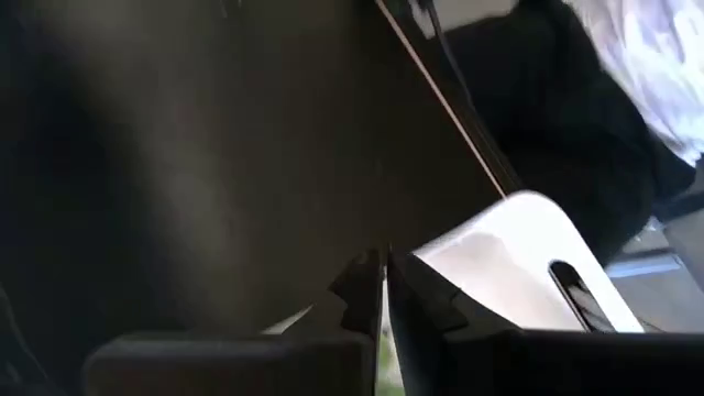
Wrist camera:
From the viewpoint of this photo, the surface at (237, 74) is 25 centimeters away.
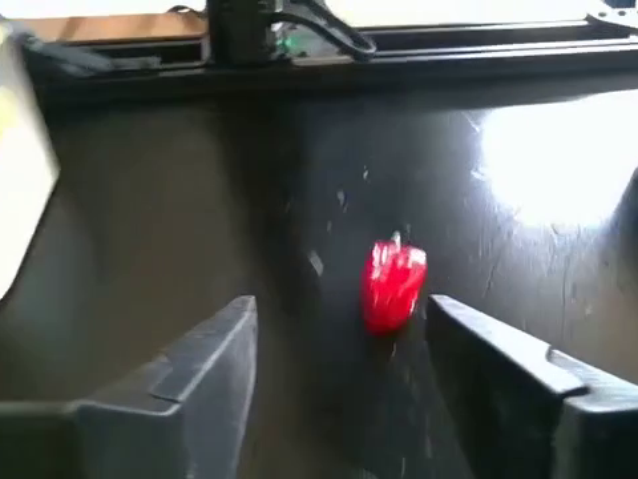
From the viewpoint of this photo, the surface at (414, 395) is 17 centimeters away.
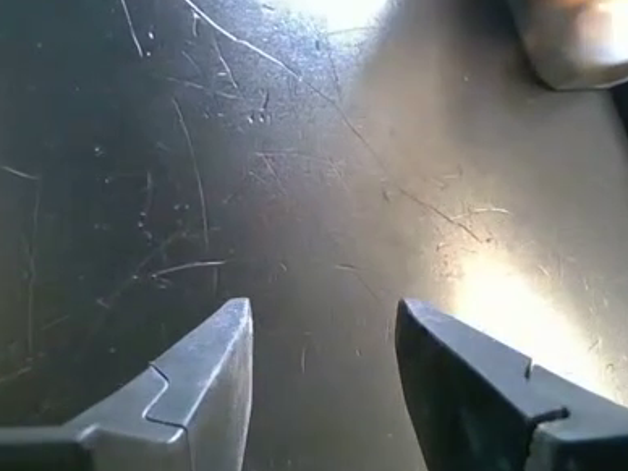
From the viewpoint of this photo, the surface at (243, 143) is 22 centimeters away.
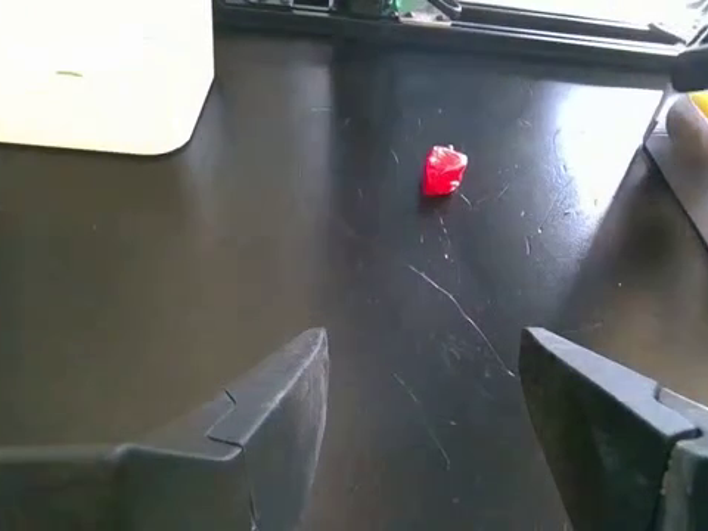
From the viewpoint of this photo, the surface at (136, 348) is 24 centimeters away.
